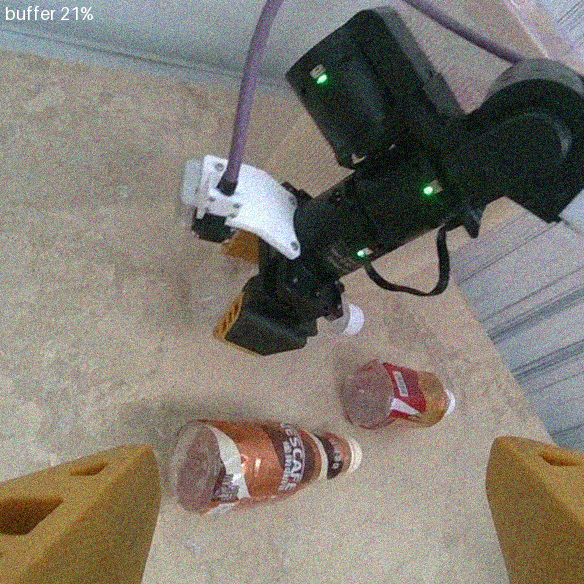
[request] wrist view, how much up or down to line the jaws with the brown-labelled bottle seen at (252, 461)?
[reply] Down: 16.0 cm.
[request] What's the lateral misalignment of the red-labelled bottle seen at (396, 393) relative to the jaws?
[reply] Right: 7.0 cm.
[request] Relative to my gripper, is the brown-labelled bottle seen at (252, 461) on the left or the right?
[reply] Left.
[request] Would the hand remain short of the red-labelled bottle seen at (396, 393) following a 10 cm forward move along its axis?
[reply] Yes.
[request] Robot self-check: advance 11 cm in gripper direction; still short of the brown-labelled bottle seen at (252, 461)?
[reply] Yes.
